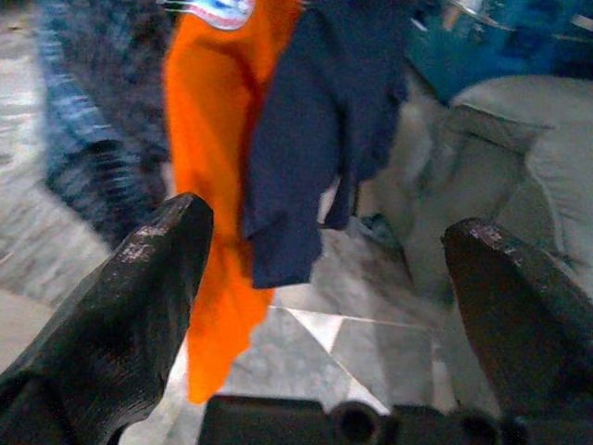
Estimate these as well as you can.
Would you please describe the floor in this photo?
The floor looks like grey, stone-like tile with some lighter pieces set into it.

Depth check: which is nearer the camera, the spot at pixel [283, 197] or the spot at pixel [351, 158]? Tell me briefly.
It looks like the spot at pixel [283, 197] is nearer.

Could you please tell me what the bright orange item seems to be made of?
It seems to be made of soft fabric.

Please compute the straight-line distance between the spot at pixel [283, 197] and the spot near [88, 139]. In inches, please. Tell me briefly.
About 7.6 in, straight-line.

Check which of the spot near [88, 139] and the spot at pixel [429, 93] is farther from the camera. Tell me briefly.
Probably the spot at pixel [429, 93].

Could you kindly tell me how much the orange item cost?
Sorry, the photo can't show its price.

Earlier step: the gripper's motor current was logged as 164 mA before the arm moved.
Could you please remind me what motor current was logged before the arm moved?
The logged motor current was 164 mA.

